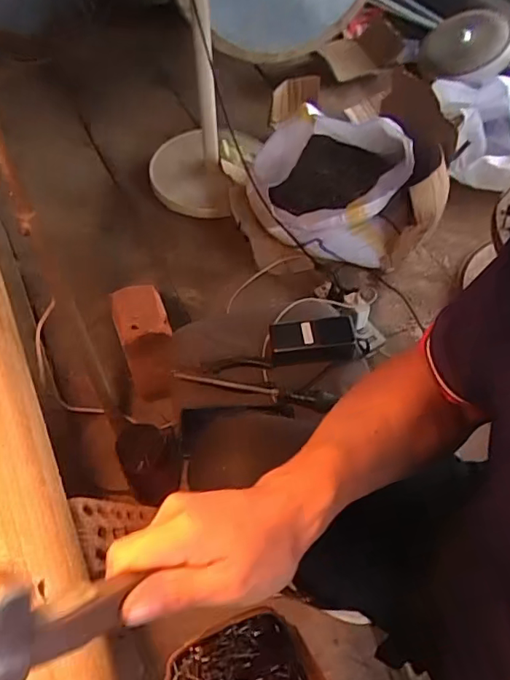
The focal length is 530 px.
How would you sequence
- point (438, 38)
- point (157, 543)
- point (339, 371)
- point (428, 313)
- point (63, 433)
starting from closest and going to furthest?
point (157, 543) < point (339, 371) < point (63, 433) < point (428, 313) < point (438, 38)

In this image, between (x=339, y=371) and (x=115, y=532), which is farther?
(x=339, y=371)

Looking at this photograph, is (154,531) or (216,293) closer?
(154,531)

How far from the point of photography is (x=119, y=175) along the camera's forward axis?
1391 mm

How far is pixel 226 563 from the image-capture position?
31.2cm

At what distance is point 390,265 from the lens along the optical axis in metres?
1.237

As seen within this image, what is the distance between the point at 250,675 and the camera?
0.442 m

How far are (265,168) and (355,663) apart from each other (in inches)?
39.52

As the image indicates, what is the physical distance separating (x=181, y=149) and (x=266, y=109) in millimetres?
465

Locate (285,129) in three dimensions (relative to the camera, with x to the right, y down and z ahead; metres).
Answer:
(0.074, -0.502, 1.271)

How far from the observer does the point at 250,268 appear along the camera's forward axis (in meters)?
1.301

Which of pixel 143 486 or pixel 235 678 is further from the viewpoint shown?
pixel 143 486

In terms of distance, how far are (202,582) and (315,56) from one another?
153.3cm

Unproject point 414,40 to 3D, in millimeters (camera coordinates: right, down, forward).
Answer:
(505, -952, 1695)

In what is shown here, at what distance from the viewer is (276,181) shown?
4.088 ft

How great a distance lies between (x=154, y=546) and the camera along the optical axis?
1.044 ft

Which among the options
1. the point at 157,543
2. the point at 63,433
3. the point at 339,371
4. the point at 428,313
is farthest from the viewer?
the point at 428,313

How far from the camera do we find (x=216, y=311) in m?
1.217

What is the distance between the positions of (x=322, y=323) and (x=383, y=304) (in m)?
0.405

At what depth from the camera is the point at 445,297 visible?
1.233 meters

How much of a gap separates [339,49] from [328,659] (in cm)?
152.6

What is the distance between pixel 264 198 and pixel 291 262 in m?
0.177

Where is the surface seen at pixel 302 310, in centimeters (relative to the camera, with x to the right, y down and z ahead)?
(8.1, -5.0, 90.4)
